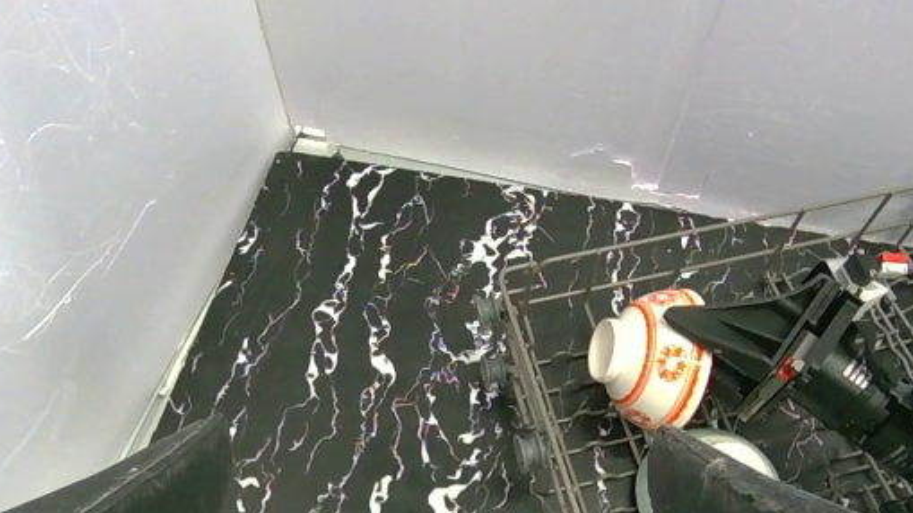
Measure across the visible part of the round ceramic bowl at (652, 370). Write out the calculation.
Real span ≈ 8.3 cm
Opposite edges: (591, 371), (708, 352)
Span in the image = √((708 - 591)² + (371 - 352)²) = 119 px
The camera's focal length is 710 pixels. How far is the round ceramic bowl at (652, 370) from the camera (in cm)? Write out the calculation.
Distance from the camera = focal length · real span / span in the image = 710 · 8.3 / 119 = 49.5 cm
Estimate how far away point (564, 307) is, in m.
0.66
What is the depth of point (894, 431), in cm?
45.4
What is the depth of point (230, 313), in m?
0.66
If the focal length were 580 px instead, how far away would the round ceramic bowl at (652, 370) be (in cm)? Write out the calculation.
Distance from the camera = focal length · real span / span in the image = 580 · 8.3 / 119 = 40.5 cm
